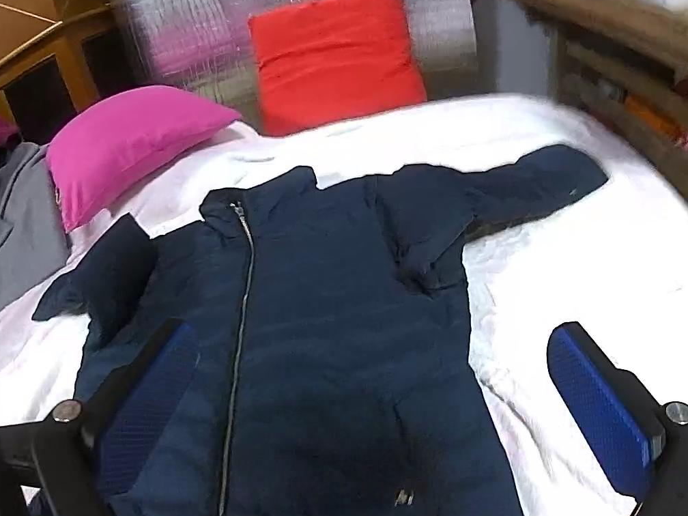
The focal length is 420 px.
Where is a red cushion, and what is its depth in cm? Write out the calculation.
Location: (333, 57)
Opposite edges: (258, 74), (409, 38)
Apparent size = √((409 - 258)² + (74 - 38)²) = 155 px
True size ≈ 38.6 cm
Depth = focal length · true size / apparent size = 420 · 38.6 / 155 = 104.6 cm
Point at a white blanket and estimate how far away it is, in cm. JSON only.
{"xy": [625, 264], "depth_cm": 40.7}
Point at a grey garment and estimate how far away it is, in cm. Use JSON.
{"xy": [18, 236], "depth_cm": 65.1}
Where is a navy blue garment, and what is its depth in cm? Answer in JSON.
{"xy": [329, 424], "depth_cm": 31.1}
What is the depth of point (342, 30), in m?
0.972
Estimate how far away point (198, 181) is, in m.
0.759
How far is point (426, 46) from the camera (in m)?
1.087
